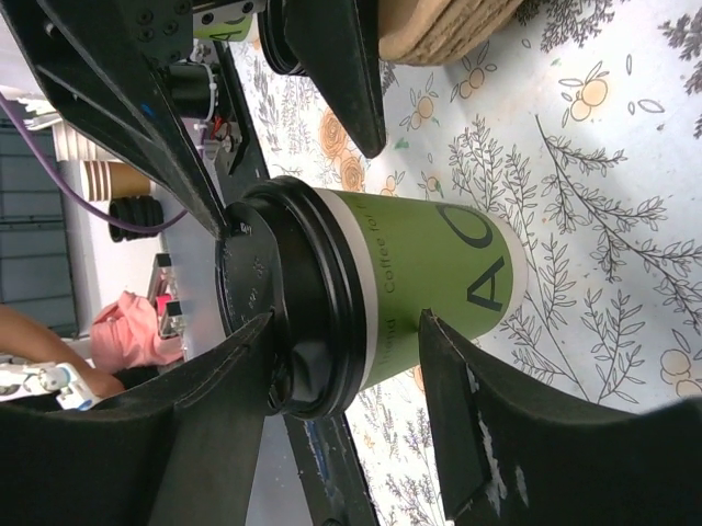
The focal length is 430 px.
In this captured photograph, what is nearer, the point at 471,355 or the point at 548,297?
the point at 471,355

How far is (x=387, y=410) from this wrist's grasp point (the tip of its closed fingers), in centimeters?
17.3

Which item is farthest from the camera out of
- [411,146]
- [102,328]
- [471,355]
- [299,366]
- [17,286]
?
[17,286]

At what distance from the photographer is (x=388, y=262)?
14.5 centimetres

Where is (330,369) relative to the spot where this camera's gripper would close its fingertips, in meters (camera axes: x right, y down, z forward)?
(-0.005, 0.013, -0.013)

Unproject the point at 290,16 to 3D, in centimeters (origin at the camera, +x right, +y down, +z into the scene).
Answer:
(-2.7, -11.0, 18.7)

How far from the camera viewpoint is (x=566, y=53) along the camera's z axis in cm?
17.3

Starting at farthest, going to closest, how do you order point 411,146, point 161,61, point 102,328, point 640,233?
point 102,328
point 411,146
point 161,61
point 640,233

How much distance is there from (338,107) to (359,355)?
114 mm

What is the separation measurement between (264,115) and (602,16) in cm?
32.0

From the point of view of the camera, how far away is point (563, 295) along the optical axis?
0.608 ft

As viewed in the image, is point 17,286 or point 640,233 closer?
point 640,233

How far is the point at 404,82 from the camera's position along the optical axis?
254mm

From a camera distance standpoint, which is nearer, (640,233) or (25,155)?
(640,233)

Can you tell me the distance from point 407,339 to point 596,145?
10.7 centimetres

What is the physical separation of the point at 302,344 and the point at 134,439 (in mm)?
79

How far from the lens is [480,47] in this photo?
8.15 inches

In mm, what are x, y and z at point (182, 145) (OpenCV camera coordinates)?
(-55, -40, 139)

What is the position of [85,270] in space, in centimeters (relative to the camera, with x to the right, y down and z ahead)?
(-136.8, 1.2, 219.4)

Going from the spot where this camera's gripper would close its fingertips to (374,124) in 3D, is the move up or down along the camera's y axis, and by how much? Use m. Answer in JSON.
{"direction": "up", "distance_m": 0.079}

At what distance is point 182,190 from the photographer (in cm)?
15.1

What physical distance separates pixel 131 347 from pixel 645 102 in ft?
3.610

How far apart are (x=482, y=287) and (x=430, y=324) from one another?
0.053m

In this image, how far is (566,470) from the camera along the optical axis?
0.173 ft

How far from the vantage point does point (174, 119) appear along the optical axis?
136 mm

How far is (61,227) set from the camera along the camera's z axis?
7.371ft

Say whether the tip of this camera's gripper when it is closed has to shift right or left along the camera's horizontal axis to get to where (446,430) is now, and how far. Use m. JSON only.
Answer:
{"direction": "right", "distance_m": 0.026}
